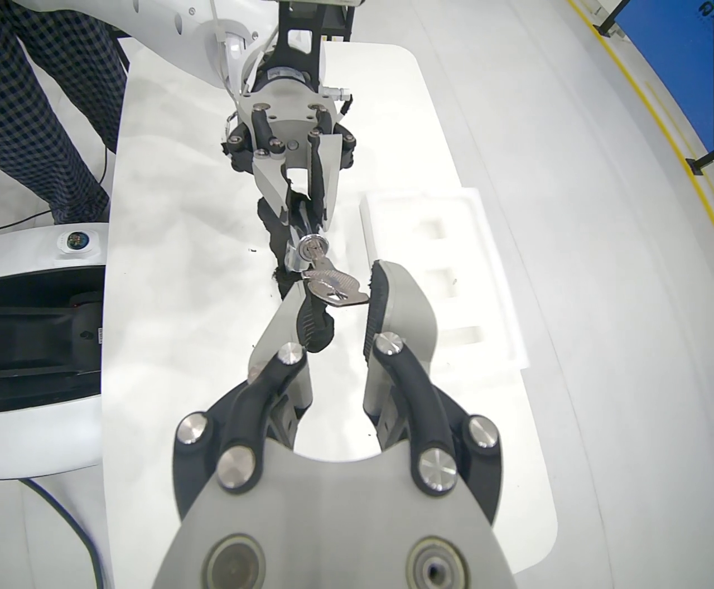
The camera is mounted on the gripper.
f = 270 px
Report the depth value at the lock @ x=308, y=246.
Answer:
roughly 15.6 cm
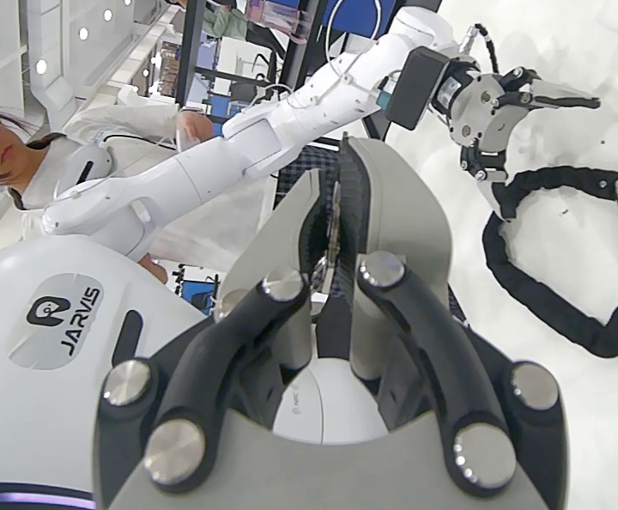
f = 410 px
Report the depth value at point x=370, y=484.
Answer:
roughly 6.3 cm
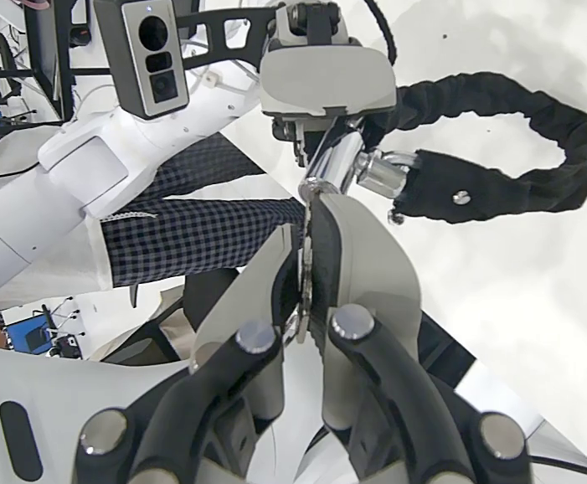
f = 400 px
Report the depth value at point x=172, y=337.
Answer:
roughly 158.8 cm
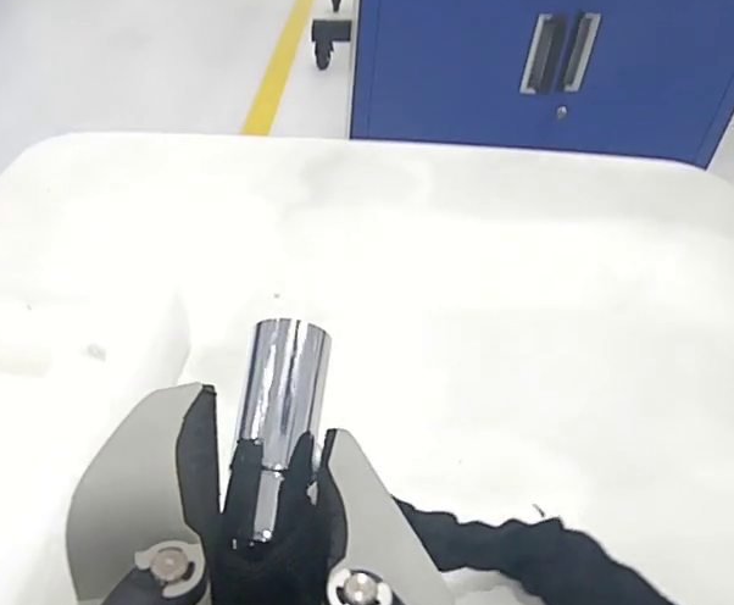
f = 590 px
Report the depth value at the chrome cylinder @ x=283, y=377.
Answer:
roughly 13.2 cm
